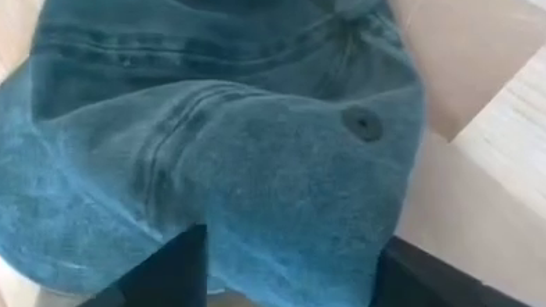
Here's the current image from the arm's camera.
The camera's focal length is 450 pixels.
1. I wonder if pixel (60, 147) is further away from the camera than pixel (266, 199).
Yes
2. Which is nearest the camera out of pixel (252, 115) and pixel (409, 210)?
Pixel (252, 115)
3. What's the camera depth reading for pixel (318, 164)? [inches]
Roughly 4.2 inches
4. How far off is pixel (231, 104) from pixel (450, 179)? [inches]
Roughly 2.8 inches
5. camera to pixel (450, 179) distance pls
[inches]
Roughly 5.5 inches
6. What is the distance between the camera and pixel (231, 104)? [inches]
Roughly 4.7 inches
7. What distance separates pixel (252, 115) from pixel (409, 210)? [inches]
Roughly 2.5 inches
